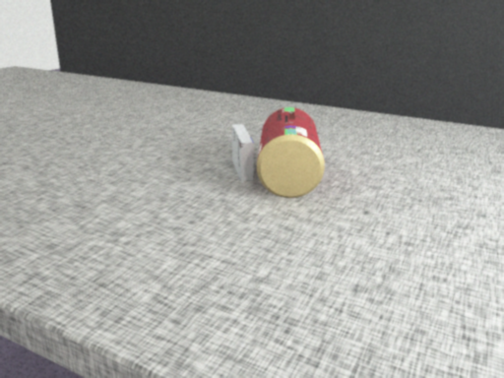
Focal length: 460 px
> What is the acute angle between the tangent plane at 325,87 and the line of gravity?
Around 0 degrees.
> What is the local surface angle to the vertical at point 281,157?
Around 0 degrees.
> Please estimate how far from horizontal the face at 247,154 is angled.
Around 90 degrees.
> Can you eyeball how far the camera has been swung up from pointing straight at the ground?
Around 67 degrees.
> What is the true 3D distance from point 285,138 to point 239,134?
Around 8.8 centimeters.
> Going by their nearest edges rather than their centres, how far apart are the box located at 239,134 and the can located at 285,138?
Around 0.5 centimeters.
